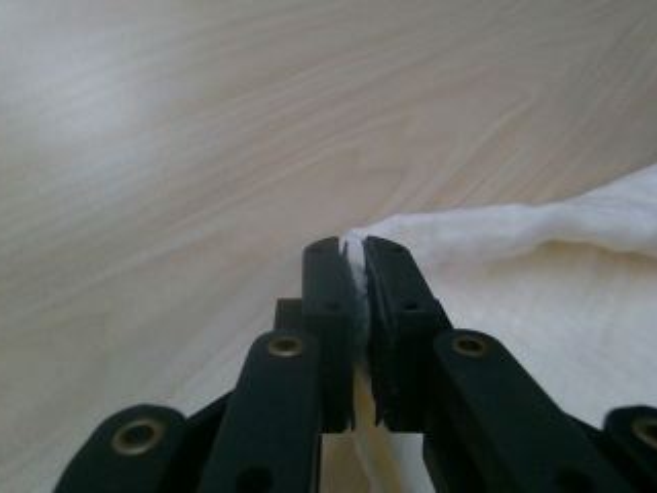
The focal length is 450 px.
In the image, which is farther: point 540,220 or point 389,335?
point 540,220

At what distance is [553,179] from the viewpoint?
0.218 m

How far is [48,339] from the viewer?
0.127 m

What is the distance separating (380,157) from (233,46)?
4.15 inches

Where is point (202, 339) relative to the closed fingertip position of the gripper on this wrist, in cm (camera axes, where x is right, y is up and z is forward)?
(-4.4, -2.1, 2.3)

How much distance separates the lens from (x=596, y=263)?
0.187 m

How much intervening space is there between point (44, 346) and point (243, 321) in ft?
0.191

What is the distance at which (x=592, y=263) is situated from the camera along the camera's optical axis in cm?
18.7

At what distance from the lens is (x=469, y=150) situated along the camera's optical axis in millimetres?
219

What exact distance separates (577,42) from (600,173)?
147 mm

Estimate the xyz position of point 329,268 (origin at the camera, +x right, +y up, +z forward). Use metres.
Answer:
(0.000, -0.004, 0.093)

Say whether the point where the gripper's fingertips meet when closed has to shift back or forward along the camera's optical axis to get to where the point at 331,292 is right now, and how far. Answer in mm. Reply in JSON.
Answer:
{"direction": "back", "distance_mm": 31}

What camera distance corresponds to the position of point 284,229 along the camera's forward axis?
169mm

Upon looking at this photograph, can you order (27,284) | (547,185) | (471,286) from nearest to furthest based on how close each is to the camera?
1. (27,284)
2. (471,286)
3. (547,185)

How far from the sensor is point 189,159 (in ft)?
0.594

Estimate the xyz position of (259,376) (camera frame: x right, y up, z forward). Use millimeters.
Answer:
(-10, -19, 64)

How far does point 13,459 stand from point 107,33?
20.2 centimetres

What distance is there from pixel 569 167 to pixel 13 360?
245 mm

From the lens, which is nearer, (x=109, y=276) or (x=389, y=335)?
(x=389, y=335)

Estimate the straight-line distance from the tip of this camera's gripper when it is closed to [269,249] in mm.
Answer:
55

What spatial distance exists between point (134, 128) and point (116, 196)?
0.039 m

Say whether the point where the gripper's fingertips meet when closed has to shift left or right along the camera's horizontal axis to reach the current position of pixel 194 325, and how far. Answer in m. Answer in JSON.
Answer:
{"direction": "left", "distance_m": 0.047}

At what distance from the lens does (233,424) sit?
0.183 feet

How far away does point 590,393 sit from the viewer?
14.1 centimetres

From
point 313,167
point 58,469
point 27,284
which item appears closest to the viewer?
point 58,469

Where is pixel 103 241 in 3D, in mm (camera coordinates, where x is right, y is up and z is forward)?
(-78, 2, 150)

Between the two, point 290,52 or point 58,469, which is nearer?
point 58,469
